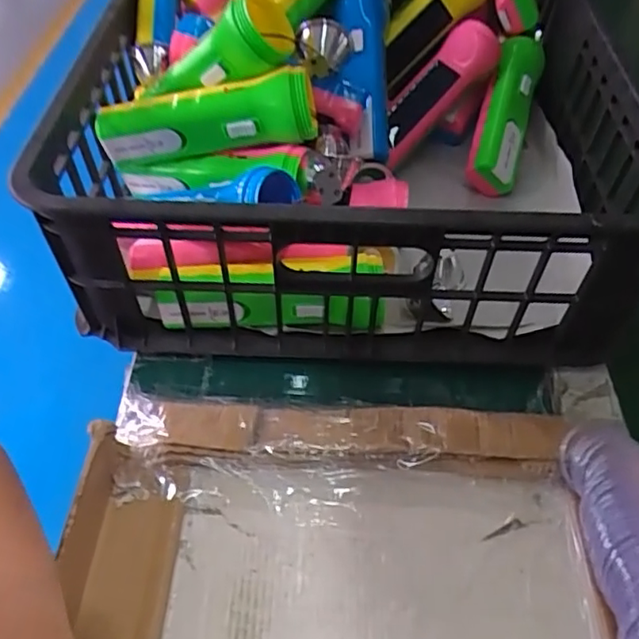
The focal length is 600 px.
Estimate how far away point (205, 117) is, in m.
0.405
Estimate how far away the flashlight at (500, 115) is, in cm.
54.2
